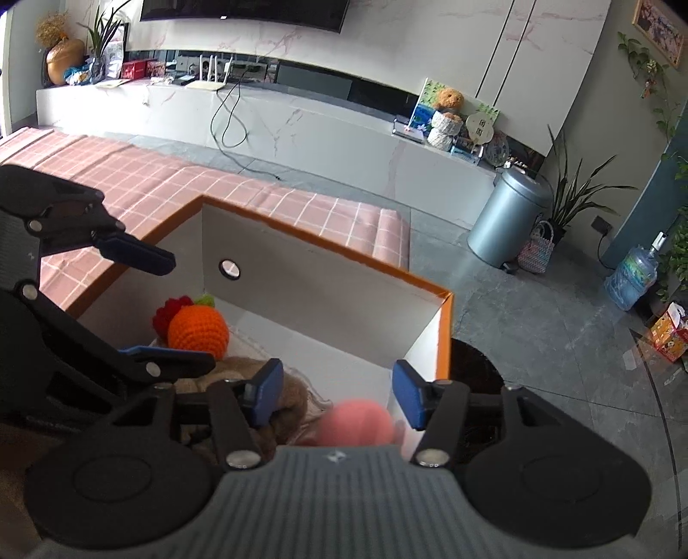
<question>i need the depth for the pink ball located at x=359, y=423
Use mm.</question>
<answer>205 mm.</answer>
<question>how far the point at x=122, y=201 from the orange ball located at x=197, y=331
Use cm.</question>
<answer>31.9 cm.</answer>
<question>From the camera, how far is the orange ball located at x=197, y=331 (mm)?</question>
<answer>174 mm.</answer>
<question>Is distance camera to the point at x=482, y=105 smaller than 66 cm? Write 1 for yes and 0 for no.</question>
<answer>0</answer>
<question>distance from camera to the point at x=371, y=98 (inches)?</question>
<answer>53.4 in.</answer>
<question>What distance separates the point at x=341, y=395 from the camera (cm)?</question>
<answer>25.1 cm.</answer>
